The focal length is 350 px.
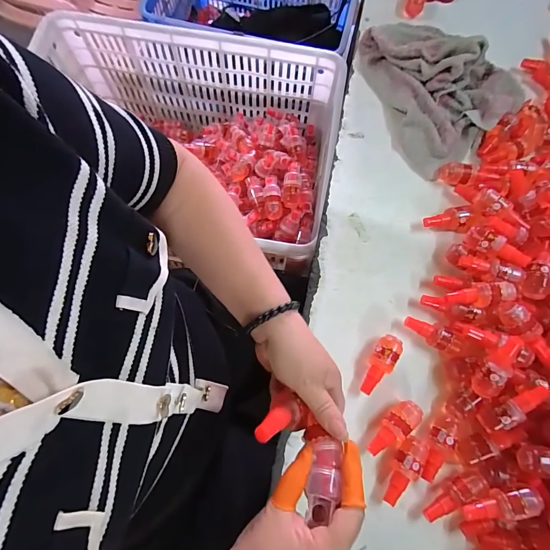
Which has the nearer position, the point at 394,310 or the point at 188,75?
the point at 394,310

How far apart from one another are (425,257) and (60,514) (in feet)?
1.55

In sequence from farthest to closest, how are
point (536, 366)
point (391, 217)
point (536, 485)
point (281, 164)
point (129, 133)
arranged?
point (281, 164) > point (391, 217) > point (536, 366) > point (536, 485) > point (129, 133)

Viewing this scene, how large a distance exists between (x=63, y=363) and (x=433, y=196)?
50.8 cm

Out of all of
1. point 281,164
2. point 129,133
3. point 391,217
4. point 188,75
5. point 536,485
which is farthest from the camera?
point 188,75

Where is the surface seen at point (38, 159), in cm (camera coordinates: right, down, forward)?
(-13.3, -6.5, 19.8)

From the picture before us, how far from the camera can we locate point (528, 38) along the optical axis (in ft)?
2.18

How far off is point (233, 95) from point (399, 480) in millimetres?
793

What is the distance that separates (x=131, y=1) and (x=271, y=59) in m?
0.74

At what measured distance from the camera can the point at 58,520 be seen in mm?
200

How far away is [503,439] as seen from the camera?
39.4 centimetres

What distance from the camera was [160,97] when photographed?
84.8cm

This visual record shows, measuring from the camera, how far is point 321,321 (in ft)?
1.53

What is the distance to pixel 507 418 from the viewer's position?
384mm

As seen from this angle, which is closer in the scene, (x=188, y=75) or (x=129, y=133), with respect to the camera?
(x=129, y=133)

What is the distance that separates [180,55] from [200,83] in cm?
7.0

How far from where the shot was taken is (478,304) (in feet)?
1.43

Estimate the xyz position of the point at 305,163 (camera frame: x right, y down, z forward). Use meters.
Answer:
(0.063, -0.230, 0.730)

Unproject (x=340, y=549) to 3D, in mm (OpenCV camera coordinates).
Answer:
(50, 208, 267)

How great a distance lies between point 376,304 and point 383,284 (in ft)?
0.10

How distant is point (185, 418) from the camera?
35.1 centimetres

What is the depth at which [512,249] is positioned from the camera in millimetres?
442

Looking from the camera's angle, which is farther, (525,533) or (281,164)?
(281,164)
